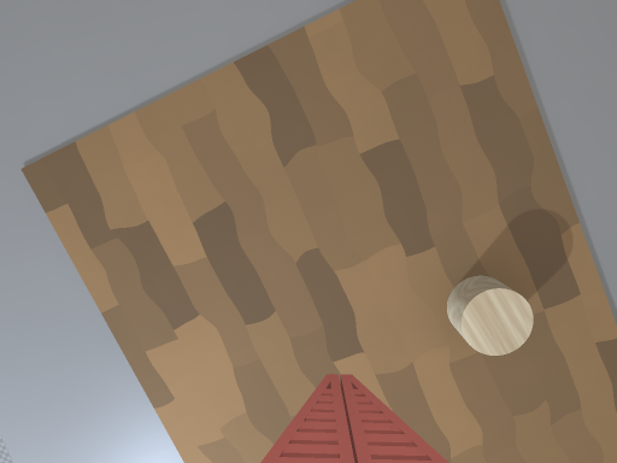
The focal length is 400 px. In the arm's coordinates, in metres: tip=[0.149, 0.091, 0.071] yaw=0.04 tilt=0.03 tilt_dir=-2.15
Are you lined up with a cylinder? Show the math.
Cylinder: pixel (489, 315)
Going straight down, the gripper lands at: (331, 291)
Gap right in the image ~ 0.082 m
Gap up in the image ~ -0.002 m
Image right, in the arm's axes = (cos(yaw), sin(yaw)) = (cos(0.04), sin(0.04)) = (0.999, 0.040)
Image up, in the arm's axes = (-sin(yaw), cos(yaw)) = (-0.040, 0.999)
Move = gap right * image right + gap up * image up = 0.082 * (0.999, 0.040) + (-0.002) * (-0.040, 0.999) = (0.082, 0.001) m
Goal = tip + move = (0.149, 0.091) + (0.082, 0.001) = (0.231, 0.092) m
Length of the move = sqrt(0.082**2 + 0.001**2) = 0.082 m
Lined up (within 0.02 m)? 0.082 >= 0.02, so no
